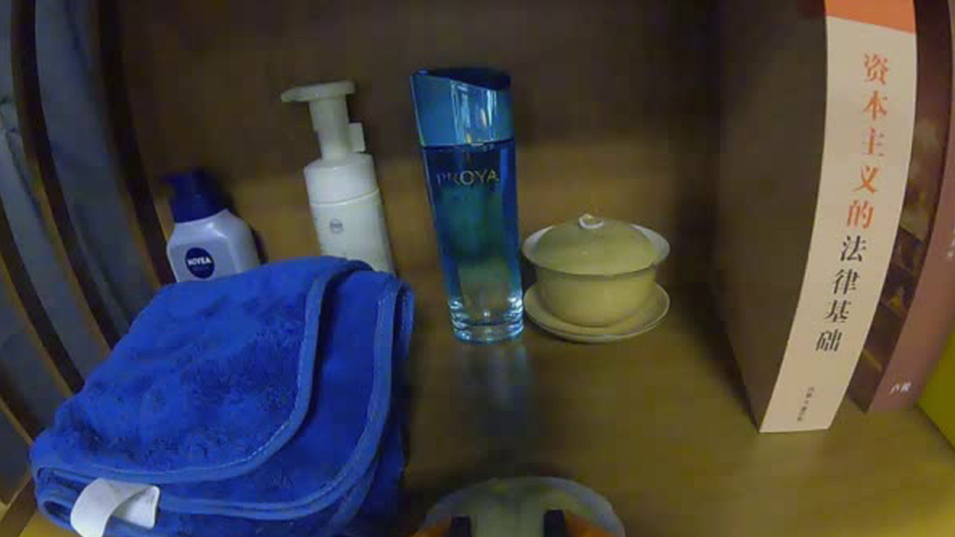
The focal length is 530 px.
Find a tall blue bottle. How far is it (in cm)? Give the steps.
Position in the image: (472, 207)
Endpoints: (432, 210), (516, 201)
Size in pixels = sqrt((516 - 432)^2 + (210 - 201)^2) = 84 px
True size: about 4.3 cm
Depth = focal length * true size / size in pixels = 530 * 4.3 / 84 = 27.1 cm
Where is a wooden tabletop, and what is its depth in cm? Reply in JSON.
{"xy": [826, 521], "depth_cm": 18.2}
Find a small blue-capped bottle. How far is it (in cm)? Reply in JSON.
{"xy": [208, 231], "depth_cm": 30.2}
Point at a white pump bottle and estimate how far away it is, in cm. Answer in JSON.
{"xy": [340, 183], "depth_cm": 29.7}
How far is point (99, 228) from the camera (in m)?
0.282
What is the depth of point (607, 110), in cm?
31.8
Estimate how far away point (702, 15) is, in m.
0.273
